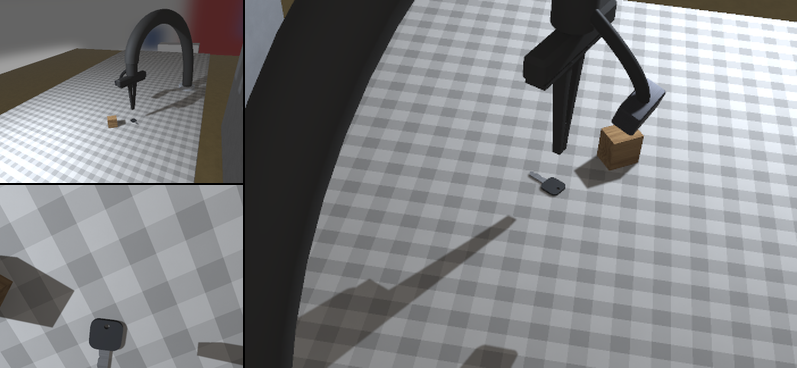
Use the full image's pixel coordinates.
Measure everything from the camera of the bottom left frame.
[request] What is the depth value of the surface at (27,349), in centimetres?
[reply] 16.9 centimetres
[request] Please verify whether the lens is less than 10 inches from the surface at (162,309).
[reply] Yes
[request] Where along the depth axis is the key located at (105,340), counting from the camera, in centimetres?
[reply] 16.4 centimetres
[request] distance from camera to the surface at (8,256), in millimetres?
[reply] 152 millimetres
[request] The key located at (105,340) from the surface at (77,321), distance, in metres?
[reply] 0.024 metres
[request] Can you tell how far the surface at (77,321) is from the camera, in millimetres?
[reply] 164 millimetres
